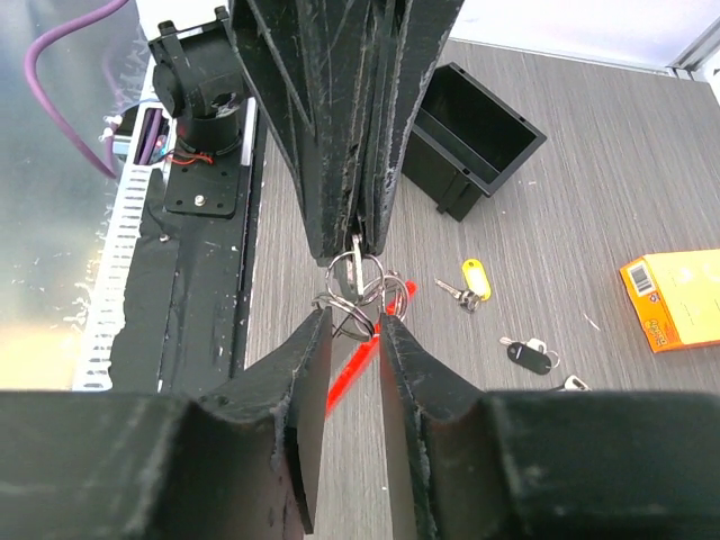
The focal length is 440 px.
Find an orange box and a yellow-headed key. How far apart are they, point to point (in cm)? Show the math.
Orange box: pixel (673, 287), depth ≈ 47.6 cm
Yellow-headed key: pixel (476, 278), depth ≈ 48.0 cm
Offset across the image ≈ 21.5 cm
Depth offset = 48.0 − 47.6 = 0.4 cm
Total distance = √(offset across the image² + depth offset²) = √(21.5² + 0.4²) = 21.5 cm
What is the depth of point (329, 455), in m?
0.384
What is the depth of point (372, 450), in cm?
39.2
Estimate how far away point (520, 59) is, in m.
0.650
